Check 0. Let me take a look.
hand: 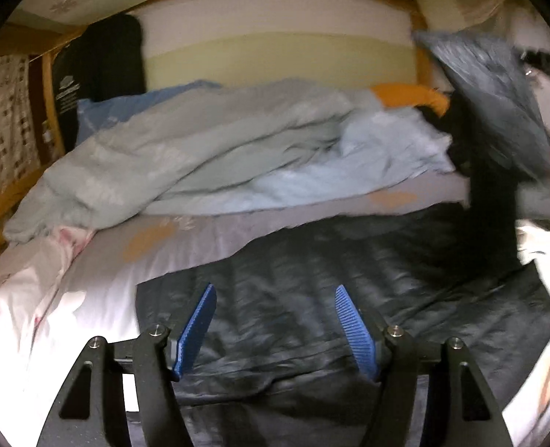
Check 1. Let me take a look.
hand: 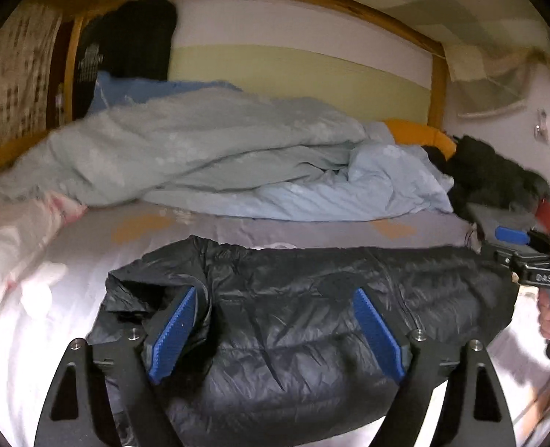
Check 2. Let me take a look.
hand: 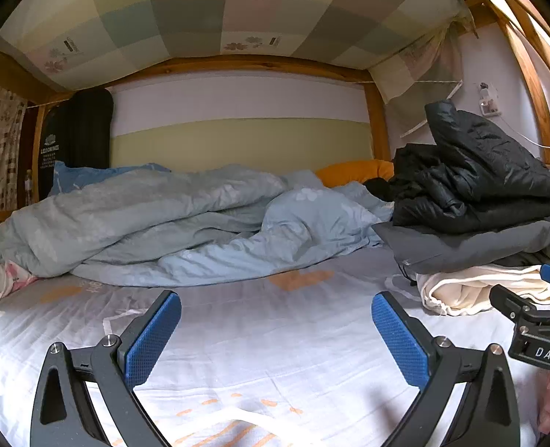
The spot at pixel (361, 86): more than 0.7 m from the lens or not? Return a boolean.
true
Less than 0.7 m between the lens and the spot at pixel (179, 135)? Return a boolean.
false
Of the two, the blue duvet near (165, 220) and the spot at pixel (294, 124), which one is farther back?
The spot at pixel (294, 124) lies farther out.
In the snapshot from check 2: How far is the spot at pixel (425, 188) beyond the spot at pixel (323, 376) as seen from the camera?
Roughly 0.052 m farther from the camera.
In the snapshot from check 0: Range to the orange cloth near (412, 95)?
0.811 m.
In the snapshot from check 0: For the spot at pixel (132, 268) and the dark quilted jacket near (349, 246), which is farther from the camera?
The spot at pixel (132, 268), it's more distant.
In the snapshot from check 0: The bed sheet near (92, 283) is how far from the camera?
0.341 m.
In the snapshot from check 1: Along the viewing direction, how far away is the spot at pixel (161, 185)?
Its depth is about 0.524 m.
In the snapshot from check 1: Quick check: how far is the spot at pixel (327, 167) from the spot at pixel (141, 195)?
Close to 0.571 m.
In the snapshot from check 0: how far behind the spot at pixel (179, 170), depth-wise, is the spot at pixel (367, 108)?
I'd say 0.176 m.
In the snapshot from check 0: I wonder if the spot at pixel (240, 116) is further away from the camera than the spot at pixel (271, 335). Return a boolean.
true
